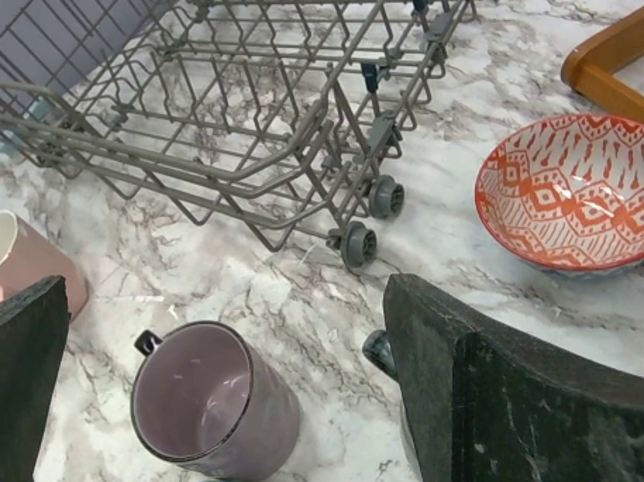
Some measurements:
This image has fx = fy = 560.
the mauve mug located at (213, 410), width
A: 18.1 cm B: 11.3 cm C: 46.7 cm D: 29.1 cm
B

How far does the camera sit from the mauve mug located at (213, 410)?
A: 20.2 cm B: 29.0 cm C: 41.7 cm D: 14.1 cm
C

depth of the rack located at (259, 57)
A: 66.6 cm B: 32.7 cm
A

